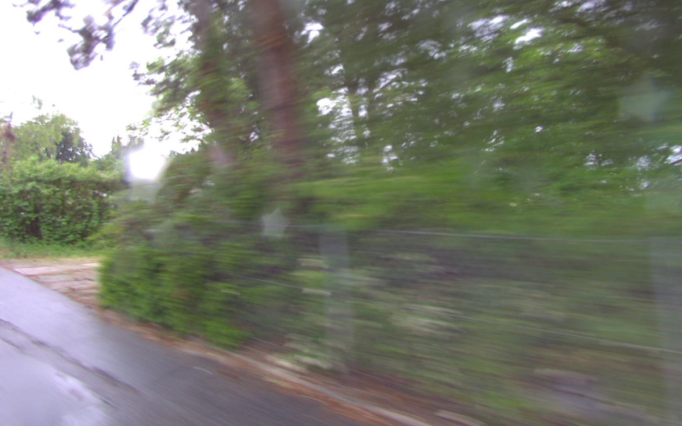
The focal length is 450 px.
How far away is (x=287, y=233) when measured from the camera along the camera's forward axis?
158 inches

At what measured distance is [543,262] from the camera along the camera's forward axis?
3.49m

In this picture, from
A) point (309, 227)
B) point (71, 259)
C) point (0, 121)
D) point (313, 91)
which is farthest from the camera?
point (0, 121)

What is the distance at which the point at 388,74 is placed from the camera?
7.82 feet

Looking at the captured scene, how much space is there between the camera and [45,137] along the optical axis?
20.3 metres

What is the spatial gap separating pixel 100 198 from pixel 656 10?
52.2 feet

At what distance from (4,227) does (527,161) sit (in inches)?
580

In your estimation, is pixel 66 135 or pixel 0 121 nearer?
pixel 0 121

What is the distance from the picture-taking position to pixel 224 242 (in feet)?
15.7

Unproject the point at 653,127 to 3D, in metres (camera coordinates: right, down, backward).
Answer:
(1.70, -0.46, -2.52)

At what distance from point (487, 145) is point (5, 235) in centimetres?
1437

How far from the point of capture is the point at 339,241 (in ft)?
13.4

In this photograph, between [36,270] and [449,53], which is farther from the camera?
[36,270]

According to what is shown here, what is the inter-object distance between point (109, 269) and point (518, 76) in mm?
9886

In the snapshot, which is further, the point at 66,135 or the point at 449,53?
the point at 66,135

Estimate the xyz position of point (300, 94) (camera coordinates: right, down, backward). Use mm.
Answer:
(-359, -1021, -3886)

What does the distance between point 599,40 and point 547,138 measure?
0.84m

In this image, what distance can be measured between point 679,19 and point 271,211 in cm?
319

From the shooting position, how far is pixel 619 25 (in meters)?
2.38

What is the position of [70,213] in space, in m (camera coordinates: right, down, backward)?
(-8.82, 0.00, -14.06)

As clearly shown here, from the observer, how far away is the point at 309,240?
4.09 m

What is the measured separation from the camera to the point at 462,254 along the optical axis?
3911mm

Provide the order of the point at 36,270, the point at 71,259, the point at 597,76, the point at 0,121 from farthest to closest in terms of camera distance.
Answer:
the point at 0,121 > the point at 71,259 > the point at 36,270 > the point at 597,76
